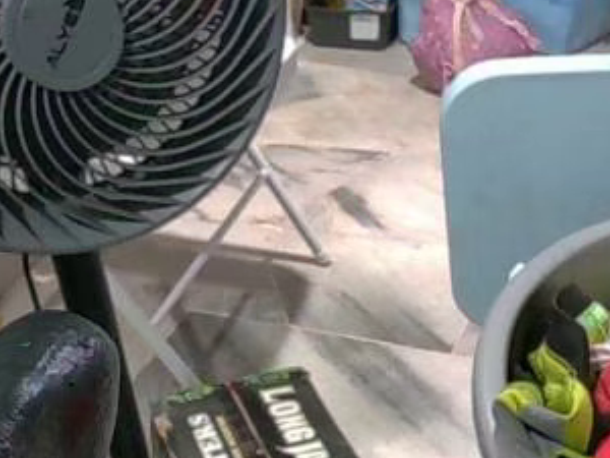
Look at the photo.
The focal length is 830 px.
Which one is closer up, the point at (66, 294) or the point at (226, 359)?
Answer: The point at (66, 294), I think.
How far away from the viewer does the point at (385, 334) sit? (in metres)
Answer: Its depth is about 1.31 m.
In this photo, does the point at (196, 456) lie less than 0.6 m from the point the shot was taken from?
Answer: no
Which is more close to camera, the point at (98, 125) or the point at (403, 381)?
Answer: The point at (98, 125).
How far is the point at (352, 361) from where the picture was taken? (in metres)
Answer: It's about 1.26 m away.
Tell me how far it is between the point at (196, 456) and the point at (98, 125). (in metres)
Answer: My estimate is 0.54 m.
